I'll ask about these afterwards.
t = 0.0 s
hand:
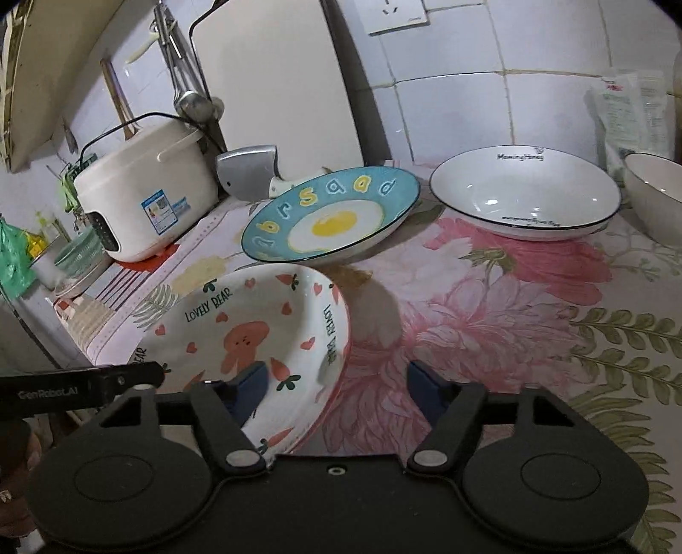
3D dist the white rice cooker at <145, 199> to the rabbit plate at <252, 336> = 38.1 centimetres
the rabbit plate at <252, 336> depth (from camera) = 23.0 centimetres
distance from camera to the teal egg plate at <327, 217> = 38.2 centimetres
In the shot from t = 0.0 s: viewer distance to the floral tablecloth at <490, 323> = 19.4 centimetres
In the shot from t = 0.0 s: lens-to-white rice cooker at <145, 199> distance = 44.2 centimetres
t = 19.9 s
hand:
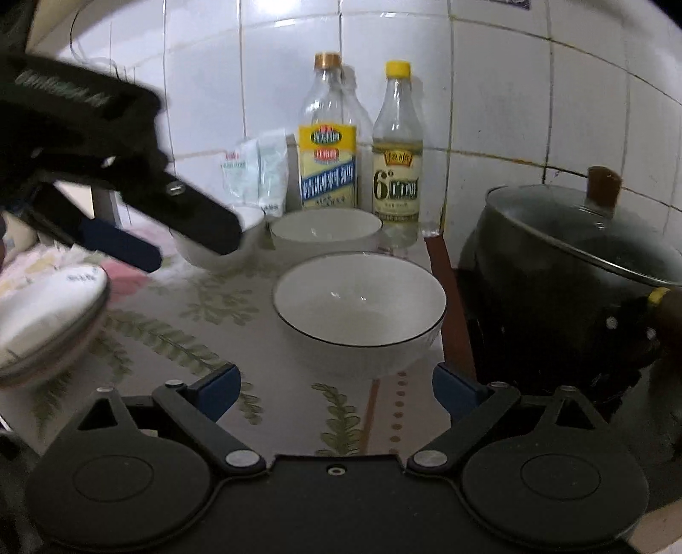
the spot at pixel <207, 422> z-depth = 6.8 centimetres
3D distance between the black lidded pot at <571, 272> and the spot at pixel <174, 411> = 22.9 centimetres
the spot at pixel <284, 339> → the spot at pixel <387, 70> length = 33.5 centimetres
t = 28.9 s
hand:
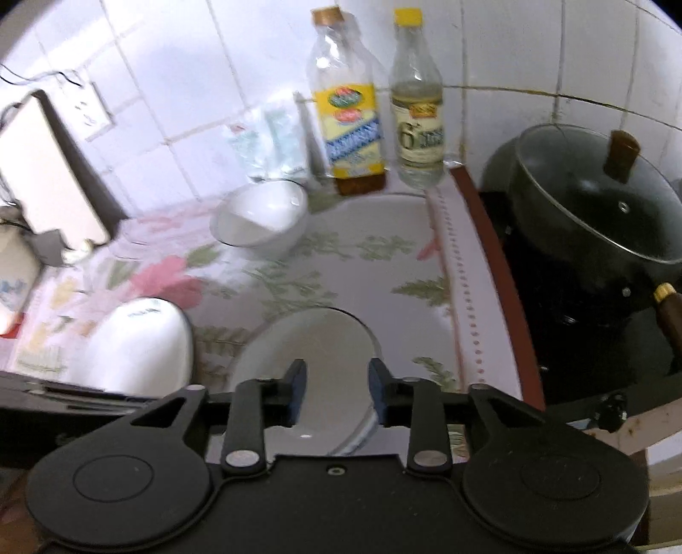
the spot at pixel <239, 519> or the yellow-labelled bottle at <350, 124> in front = the spot at pixel <239, 519>
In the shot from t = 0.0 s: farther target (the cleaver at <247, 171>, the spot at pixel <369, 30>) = the cleaver at <247, 171>
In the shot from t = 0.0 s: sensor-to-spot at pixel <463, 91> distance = 32.7 centimetres
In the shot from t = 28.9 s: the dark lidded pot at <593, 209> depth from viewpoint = 30.5 centimetres
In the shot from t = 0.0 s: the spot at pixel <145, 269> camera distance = 47.6 centimetres
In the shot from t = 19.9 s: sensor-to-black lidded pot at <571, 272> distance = 17.1 centimetres
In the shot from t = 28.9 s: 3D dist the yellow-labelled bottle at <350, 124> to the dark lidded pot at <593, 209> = 33.8 centimetres
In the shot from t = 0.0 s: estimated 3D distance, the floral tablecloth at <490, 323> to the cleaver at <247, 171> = 47.3 centimetres
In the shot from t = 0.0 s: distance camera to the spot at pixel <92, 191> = 38.6 centimetres
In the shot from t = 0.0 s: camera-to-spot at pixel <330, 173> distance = 42.0 centimetres
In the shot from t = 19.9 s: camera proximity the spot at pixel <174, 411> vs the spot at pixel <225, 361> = the spot at pixel <174, 411>
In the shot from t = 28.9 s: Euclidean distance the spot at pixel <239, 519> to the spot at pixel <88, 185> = 65.5 centimetres
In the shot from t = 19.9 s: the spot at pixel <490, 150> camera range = 37.1 centimetres
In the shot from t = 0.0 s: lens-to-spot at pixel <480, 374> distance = 17.0 centimetres
